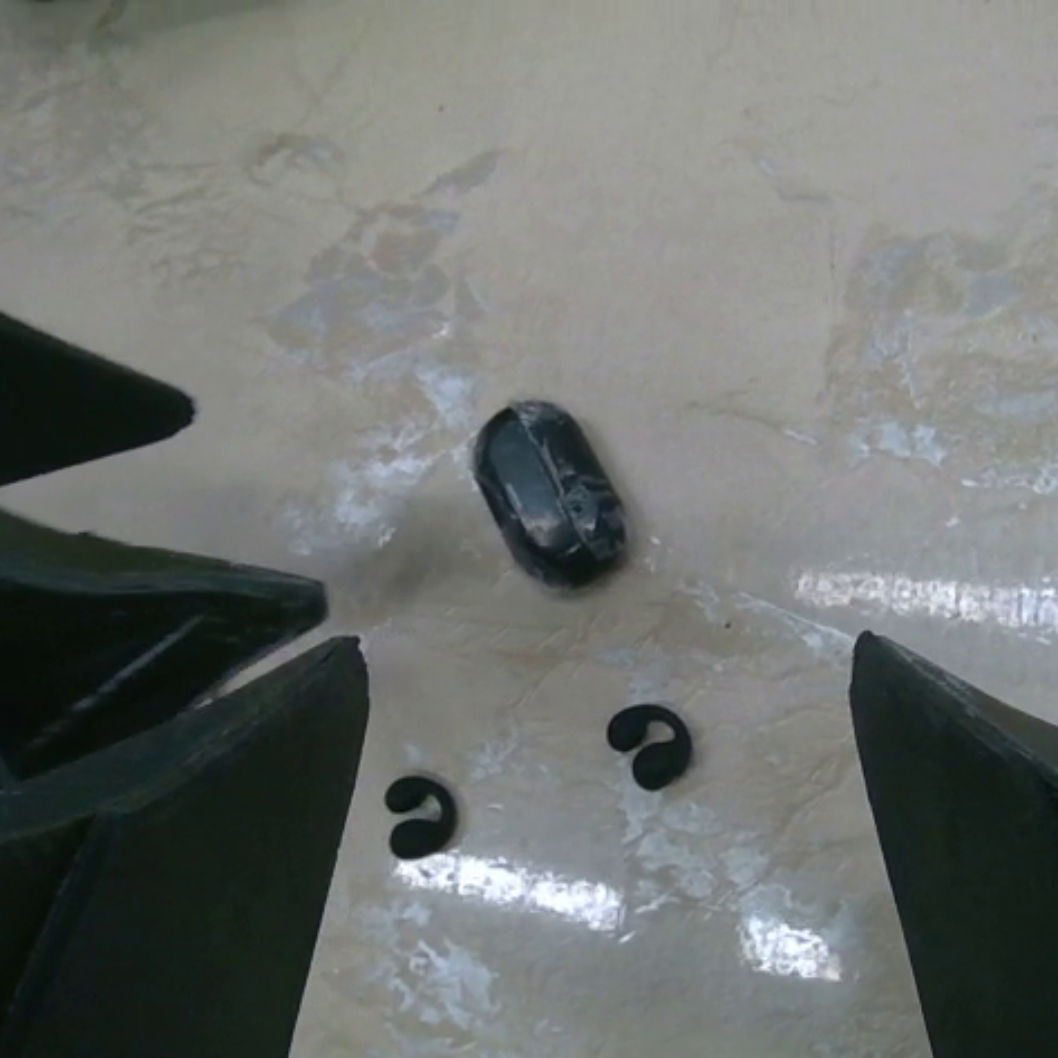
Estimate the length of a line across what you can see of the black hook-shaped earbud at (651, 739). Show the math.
Real span: about 2.6 cm
Endpoints: (629, 708), (678, 777)
Span in the image = sqrt((678 - 629)^2 + (777 - 708)^2) = 85 px
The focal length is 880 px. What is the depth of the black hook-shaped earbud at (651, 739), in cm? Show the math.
Depth = focal length * real span / span in the image = 880 * 2.6 / 85 = 26.9 cm
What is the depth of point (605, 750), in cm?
28.0
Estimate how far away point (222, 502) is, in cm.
34.7
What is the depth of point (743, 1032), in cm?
25.2
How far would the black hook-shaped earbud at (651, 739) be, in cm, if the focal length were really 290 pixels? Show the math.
Depth = focal length * real span / span in the image = 290 * 2.6 / 85 = 8.9 cm
